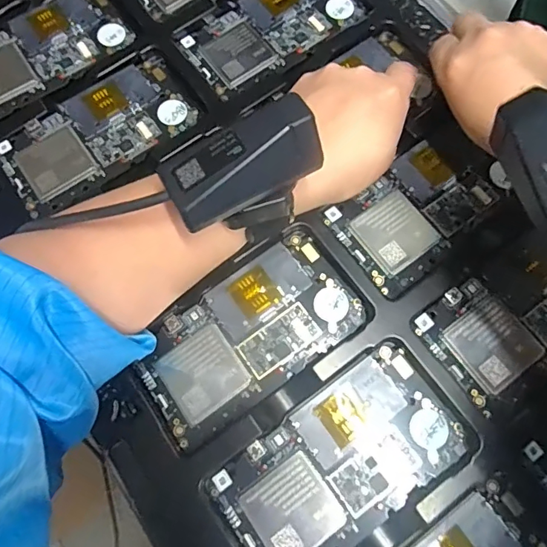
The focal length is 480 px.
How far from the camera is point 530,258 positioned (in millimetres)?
286

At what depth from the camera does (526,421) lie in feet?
0.869

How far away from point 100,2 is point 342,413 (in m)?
0.334

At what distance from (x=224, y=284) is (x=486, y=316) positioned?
152 mm

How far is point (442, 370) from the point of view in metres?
0.273

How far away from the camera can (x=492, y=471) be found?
0.259 m

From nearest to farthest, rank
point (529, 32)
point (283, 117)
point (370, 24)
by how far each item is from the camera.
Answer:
point (283, 117) < point (529, 32) < point (370, 24)

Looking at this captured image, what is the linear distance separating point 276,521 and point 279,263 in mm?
136

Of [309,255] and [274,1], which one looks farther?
[274,1]

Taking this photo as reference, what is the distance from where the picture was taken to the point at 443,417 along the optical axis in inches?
10.46

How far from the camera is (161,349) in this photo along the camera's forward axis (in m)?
0.278

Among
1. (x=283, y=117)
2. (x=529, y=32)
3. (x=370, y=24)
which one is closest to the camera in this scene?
(x=283, y=117)

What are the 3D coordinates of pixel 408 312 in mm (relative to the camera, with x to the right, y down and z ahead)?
(78, 22, 280)

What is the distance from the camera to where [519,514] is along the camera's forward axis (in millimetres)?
255

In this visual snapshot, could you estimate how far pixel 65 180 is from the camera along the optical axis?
0.298 meters

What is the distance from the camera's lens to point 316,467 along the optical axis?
0.259 m

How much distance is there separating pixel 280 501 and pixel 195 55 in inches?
11.31

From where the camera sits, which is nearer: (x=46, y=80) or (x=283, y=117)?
(x=283, y=117)

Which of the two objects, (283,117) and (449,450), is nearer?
(283,117)

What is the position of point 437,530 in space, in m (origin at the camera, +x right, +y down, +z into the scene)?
(0.081, 0.127, 0.250)

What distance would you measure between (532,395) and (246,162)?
0.201 m

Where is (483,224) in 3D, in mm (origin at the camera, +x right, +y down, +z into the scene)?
(128, -30, 294)

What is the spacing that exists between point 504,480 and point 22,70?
0.391 meters
